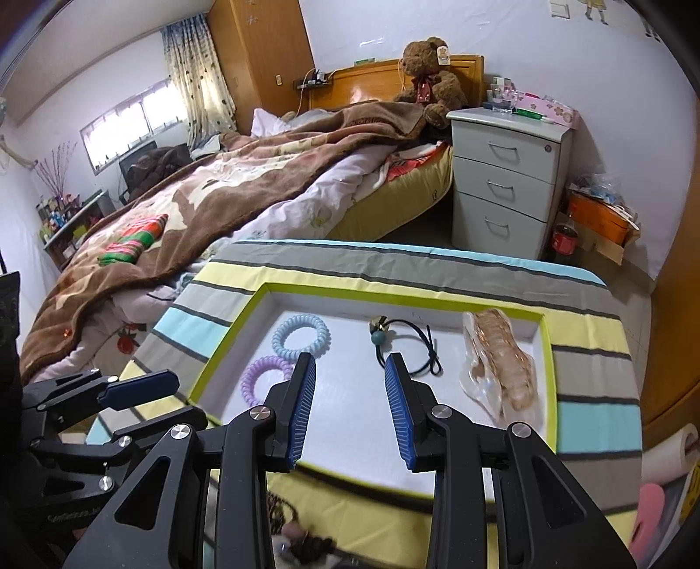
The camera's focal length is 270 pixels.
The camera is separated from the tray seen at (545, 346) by 17cm.
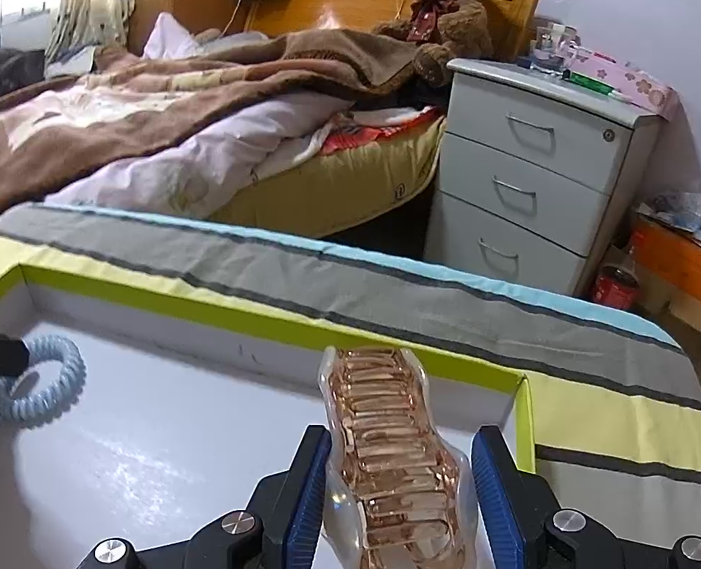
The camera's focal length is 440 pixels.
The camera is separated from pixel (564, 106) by 69cm.
